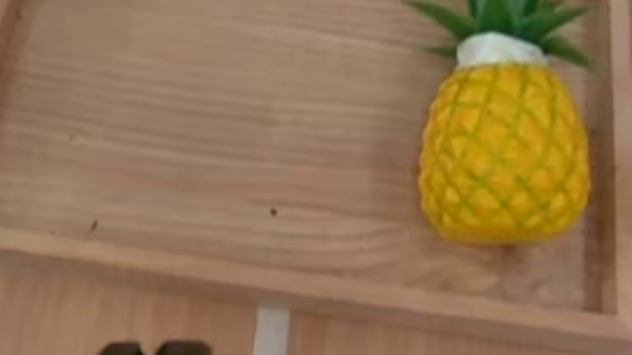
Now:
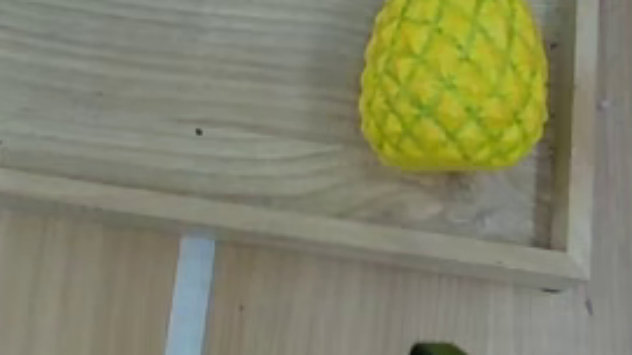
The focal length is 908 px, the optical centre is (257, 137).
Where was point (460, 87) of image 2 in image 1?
[510, 160]
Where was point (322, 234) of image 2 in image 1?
[389, 300]
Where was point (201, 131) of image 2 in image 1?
[276, 211]
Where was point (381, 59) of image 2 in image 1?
[437, 140]
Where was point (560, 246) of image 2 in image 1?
[611, 310]
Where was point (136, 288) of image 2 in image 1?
out of view
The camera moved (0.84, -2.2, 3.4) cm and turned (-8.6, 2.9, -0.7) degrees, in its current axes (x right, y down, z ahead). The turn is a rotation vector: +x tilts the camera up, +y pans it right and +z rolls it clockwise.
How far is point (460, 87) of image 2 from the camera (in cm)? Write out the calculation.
Match in image 1: (510, 160)
Lens distortion: small
With the camera's turn undone = (510, 160) rotated by (8.6, -2.9, 0.7) degrees = (463, 26)
Shift in y = 26 − 87 = -61 px
Pixels from centre = 26 − 137 = -111 px
Depth = (focal length × move down − pixels from centre × move ahead) ÷ shift = (908 × (-2.2) − (-111) × 3.4) ÷ (-61) = (-1997.6 − (-377.4)) ÷ (-61) = -1620.2 ÷ (-61) = 26.6 cm
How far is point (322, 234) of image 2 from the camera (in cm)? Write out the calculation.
Match in image 1: (389, 300)
Lens distortion: small
With the camera's turn undone = (389, 300) rotated by (8.6, -2.9, 0.7) degrees = (339, 163)
Shift in y = 163 − 234 = -71 px
Pixels from centre = 163 − 137 = 26 px
Depth = (focal length × move down − pixels from centre × move ahead) ÷ shift = (908 × (-2.2) − 26 × 3.4) ÷ (-71) = (-1997.6 − 88.4) ÷ (-71) = -2086 ÷ (-71) = 29.4 cm
